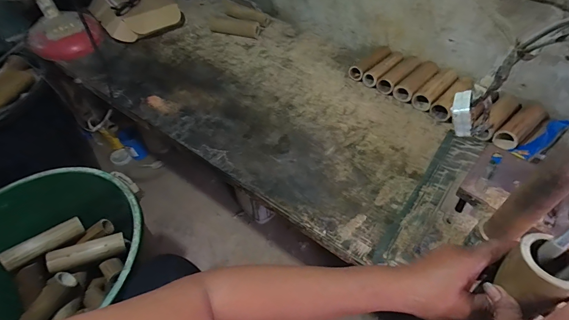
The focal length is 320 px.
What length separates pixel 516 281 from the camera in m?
0.33

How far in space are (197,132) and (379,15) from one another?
67.5 cm

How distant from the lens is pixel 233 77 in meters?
1.02

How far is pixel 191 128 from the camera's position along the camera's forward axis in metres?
0.87

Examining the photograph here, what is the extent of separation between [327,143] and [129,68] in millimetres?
688

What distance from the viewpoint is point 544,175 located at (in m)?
0.39

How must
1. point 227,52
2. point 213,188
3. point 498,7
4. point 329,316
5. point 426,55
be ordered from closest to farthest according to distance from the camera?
1. point 329,316
2. point 498,7
3. point 426,55
4. point 227,52
5. point 213,188

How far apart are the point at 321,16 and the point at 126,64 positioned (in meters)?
0.69

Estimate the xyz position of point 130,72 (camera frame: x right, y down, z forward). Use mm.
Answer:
(-488, -278, 1016)

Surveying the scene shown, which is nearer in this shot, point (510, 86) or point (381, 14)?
point (510, 86)

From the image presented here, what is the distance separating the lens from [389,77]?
0.95 metres

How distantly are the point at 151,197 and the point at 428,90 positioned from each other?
3.745 ft

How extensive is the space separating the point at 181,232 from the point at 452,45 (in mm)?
1142

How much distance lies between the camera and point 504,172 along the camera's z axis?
58.5cm

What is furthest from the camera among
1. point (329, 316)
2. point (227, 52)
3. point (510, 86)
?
point (227, 52)

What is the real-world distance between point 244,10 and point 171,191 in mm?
805

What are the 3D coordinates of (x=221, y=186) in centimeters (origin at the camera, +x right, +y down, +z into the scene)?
(-27.5, 11.3, 139.8)

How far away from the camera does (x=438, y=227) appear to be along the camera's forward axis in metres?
0.62

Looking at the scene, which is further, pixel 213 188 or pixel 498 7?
pixel 213 188

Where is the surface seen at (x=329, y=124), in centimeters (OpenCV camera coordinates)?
(12.4, -9.8, 87.4)

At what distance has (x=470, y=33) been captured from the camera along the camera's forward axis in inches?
34.23

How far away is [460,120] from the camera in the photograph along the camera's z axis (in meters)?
0.42

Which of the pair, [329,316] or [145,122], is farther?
[145,122]
